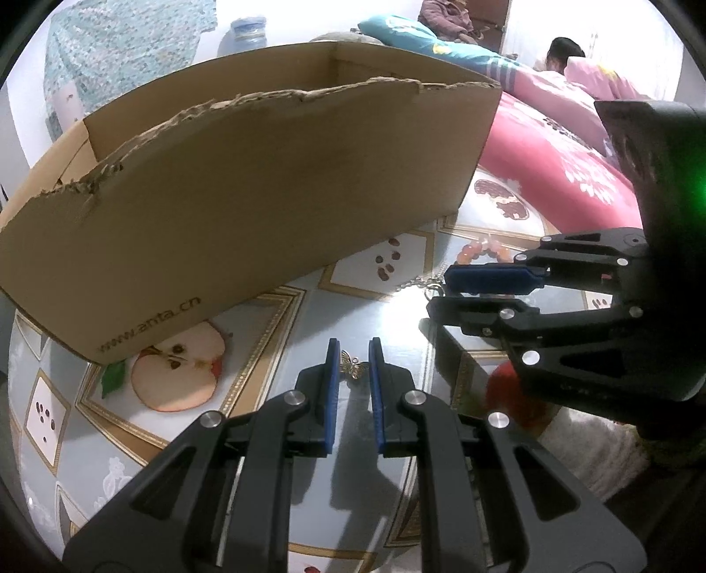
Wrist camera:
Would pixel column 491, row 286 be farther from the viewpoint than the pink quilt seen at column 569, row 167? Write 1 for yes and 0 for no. 0
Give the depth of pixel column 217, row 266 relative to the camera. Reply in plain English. Looks like 11.8cm.
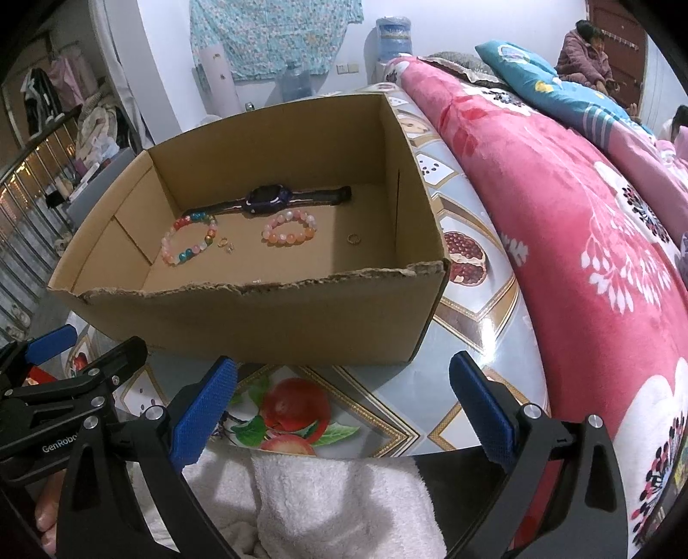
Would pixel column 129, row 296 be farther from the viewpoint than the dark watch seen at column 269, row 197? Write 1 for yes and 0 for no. 0
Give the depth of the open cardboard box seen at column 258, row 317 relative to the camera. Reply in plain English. Looks like 11.8cm.
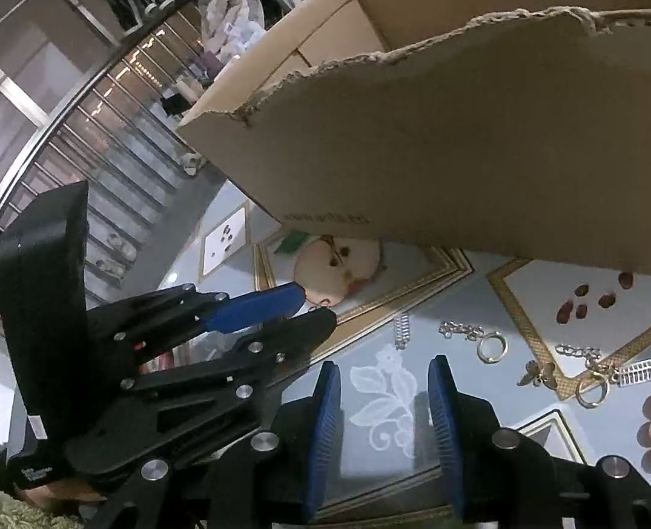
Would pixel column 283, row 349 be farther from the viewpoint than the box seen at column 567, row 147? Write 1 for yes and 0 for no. 1
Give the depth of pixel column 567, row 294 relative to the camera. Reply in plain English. Looks like 12.9cm.
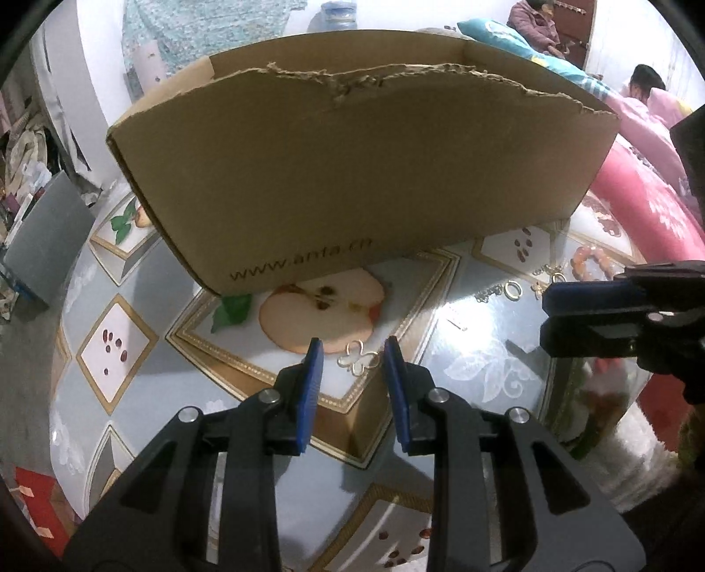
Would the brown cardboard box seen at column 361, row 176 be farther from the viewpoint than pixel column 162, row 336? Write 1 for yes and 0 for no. 0
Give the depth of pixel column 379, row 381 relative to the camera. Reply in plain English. Looks like 12.3cm.
